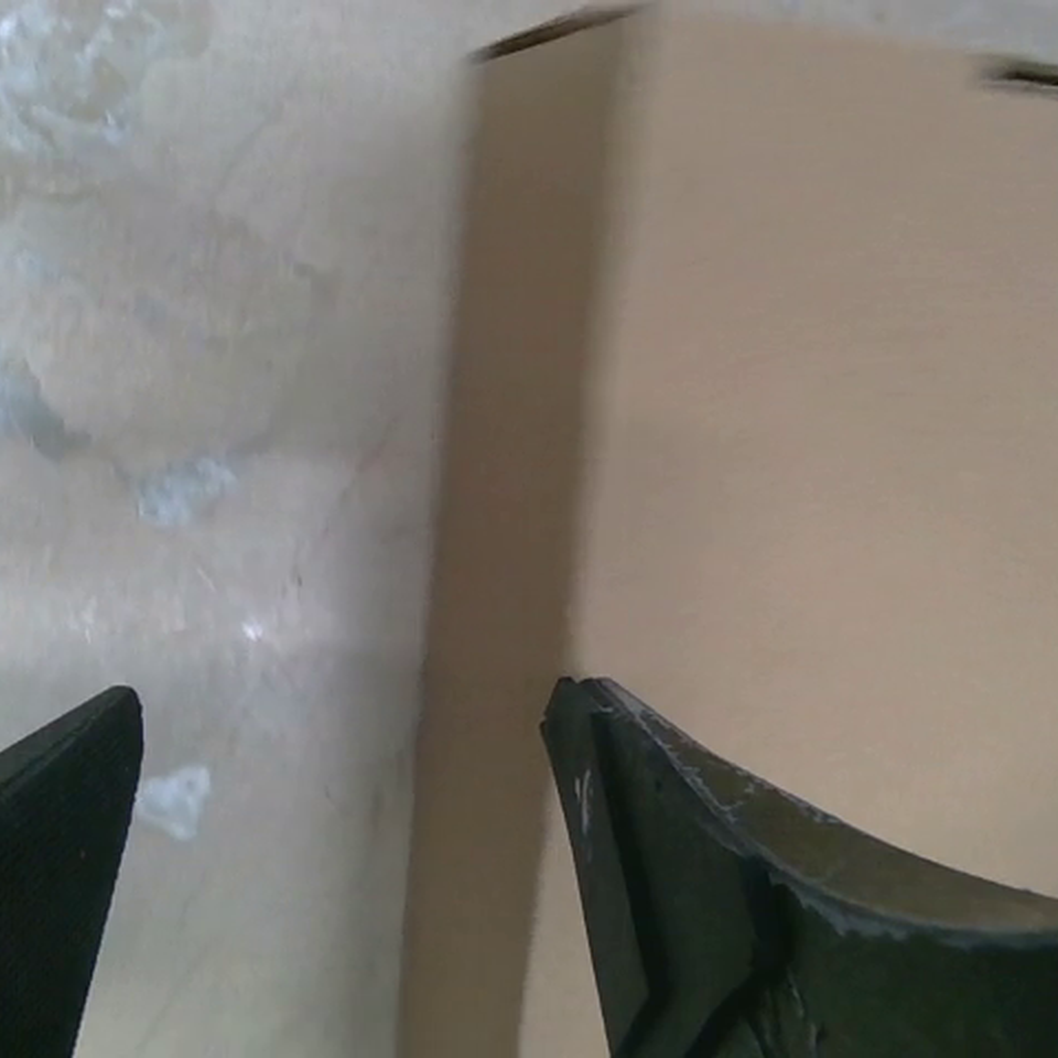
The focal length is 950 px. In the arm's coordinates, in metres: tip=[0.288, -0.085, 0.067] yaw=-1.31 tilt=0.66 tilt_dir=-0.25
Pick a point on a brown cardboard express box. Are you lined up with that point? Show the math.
Brown cardboard express box: at (895, 329)
Where the gripper would land if lowered vertically: (280, 588)
Offset right in the image ≈ 0.085 m
Offset up in the image ≈ 0.056 m
Image right, in the arm's axes = (cos(yaw), sin(yaw)) = (cos(-1.31), sin(-1.31)) = (0.258, -0.966)
Image up, in the arm's axes = (-sin(yaw), cos(yaw)) = (0.966, 0.258)
Move = offset right * image right + offset up * image up = 0.085 * (0.258, -0.966) + 0.056 * (0.966, 0.258) = (0.076, -0.068) m
Goal = tip + move = (0.288, -0.085) + (0.076, -0.068) = (0.364, -0.153) m
Length of the move = sqrt(0.076^2 + (-0.068)^2) = 0.102 m
Lined up (within 0.02 m)? 0.102 >= 0.02, so no
